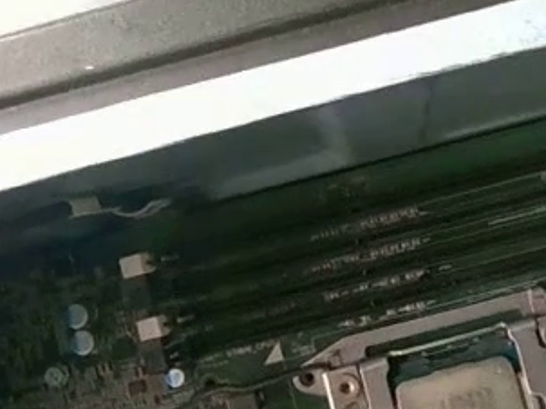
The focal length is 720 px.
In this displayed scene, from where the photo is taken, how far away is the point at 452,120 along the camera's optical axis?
0.199m

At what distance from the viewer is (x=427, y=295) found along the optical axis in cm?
22.9

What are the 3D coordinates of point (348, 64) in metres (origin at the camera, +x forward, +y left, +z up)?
(0.090, -0.009, 0.017)

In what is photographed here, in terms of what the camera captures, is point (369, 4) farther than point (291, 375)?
No

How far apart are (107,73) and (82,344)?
0.544 feet

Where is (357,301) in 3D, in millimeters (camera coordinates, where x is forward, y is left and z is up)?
(234, -28, -32)

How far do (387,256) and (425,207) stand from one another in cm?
2.0

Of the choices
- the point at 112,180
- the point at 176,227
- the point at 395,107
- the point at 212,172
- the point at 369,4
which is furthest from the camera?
the point at 176,227

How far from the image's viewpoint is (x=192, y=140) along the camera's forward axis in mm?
95

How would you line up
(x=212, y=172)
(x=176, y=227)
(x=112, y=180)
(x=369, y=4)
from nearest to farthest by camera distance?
(x=369, y=4) < (x=112, y=180) < (x=212, y=172) < (x=176, y=227)

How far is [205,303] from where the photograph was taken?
0.242 m

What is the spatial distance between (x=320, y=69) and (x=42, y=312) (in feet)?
0.623

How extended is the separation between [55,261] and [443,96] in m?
0.151

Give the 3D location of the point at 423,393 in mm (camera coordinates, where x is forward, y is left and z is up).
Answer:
(222, -48, -60)

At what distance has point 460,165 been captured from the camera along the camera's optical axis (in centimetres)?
23.1

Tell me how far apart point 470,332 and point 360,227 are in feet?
0.163

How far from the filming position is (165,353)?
0.229m

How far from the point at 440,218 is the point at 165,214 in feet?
0.297

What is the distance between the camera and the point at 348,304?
0.235 m

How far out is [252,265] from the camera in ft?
0.792

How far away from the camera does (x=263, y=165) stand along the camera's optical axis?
0.751 ft

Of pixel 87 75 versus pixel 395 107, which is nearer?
pixel 87 75

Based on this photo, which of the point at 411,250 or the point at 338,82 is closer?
the point at 338,82
